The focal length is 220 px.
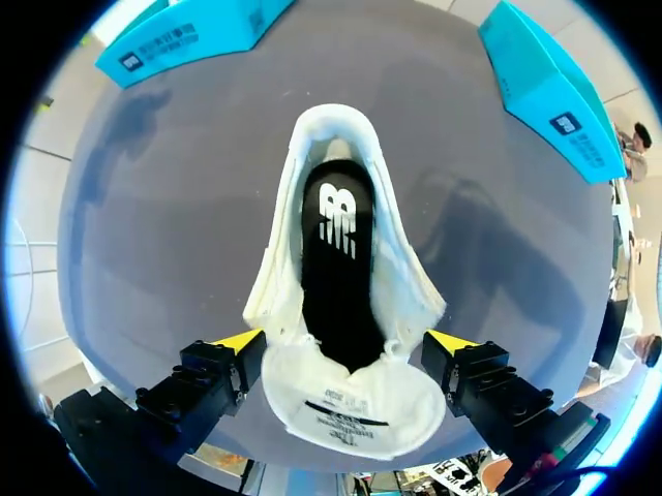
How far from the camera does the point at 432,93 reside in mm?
214

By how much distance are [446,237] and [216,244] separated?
24.9 centimetres

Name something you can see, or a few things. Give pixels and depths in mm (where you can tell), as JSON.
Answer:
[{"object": "folded-back tongue", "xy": [349, 410]}, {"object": "black insole", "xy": [336, 264], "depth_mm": 172}]

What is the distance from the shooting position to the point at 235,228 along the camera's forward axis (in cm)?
20.4

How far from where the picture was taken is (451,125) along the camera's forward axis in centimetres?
21.8

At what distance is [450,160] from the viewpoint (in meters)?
0.219

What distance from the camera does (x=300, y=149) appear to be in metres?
0.111

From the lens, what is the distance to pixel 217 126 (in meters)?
0.196

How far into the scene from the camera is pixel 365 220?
0.545ft

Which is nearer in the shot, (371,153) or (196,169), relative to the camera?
(371,153)

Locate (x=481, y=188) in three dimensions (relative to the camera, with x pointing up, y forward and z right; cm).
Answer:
(8.1, 22.3, 16.9)

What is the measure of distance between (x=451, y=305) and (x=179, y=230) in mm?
327

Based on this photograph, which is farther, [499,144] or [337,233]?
[499,144]

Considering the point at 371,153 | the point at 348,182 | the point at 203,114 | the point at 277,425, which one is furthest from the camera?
the point at 277,425

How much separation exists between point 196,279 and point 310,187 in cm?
16.6

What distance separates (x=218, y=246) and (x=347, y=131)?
17.8 cm

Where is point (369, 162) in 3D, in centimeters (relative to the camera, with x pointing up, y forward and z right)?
(5.2, 11.6, 1.4)

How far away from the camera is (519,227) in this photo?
0.755 ft
